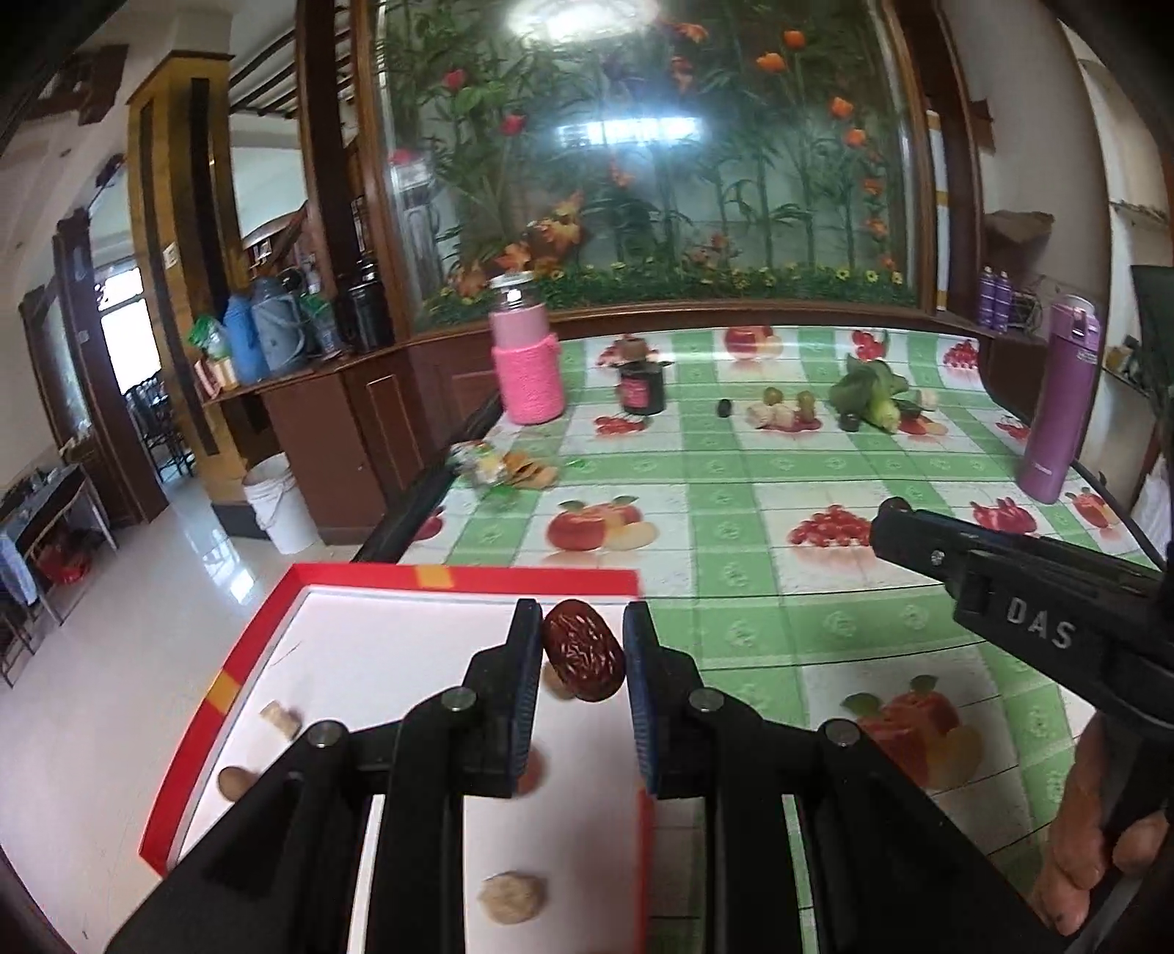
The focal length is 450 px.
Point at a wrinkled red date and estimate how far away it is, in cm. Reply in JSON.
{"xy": [585, 654], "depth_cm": 11.5}
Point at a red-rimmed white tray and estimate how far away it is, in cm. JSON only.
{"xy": [352, 643], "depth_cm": 26.2}
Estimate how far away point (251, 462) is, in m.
1.65
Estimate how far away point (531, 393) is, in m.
0.53
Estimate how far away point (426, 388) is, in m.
1.45
